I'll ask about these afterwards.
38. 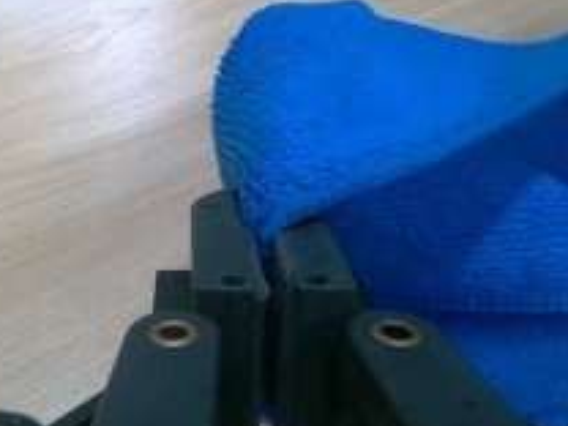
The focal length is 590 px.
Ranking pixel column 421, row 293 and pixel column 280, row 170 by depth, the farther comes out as pixel column 421, row 293.
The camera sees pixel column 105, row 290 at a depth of 172 millimeters.
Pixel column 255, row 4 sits 288 millimeters from the camera.
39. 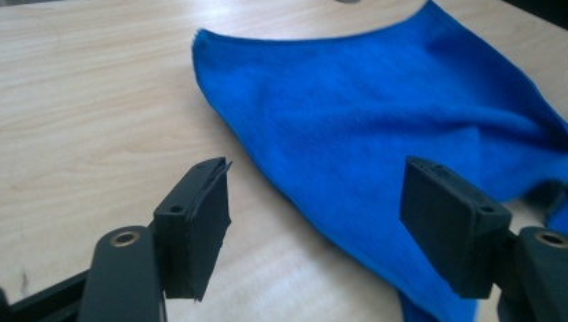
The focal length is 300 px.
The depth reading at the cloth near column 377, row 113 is 230 millimeters.
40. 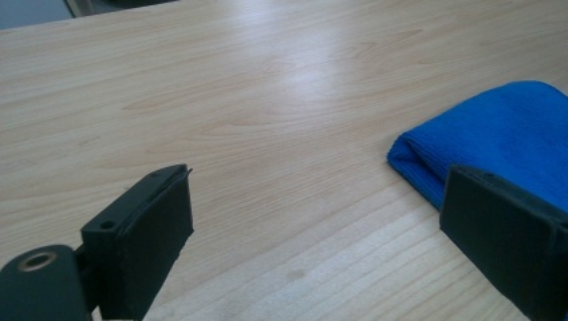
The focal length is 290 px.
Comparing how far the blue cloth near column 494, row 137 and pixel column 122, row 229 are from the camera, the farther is the blue cloth near column 494, row 137.
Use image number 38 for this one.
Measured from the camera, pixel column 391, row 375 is 67 millimeters away.
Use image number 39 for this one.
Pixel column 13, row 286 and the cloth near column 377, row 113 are 240 millimeters apart.
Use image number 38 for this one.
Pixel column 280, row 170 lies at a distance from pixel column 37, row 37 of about 181 millimeters.
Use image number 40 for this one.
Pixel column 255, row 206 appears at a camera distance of 182 millimeters.
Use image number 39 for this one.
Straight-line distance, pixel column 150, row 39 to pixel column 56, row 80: 90 millimeters.
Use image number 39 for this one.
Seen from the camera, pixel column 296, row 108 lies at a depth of 240 millimeters.
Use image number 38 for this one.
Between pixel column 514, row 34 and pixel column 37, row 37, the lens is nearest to pixel column 37, row 37.
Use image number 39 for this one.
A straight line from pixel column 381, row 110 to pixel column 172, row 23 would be 233 millimeters long.
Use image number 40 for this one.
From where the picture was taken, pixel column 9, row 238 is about 163 millimeters away.
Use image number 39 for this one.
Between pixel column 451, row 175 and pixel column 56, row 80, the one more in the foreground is pixel column 451, row 175.
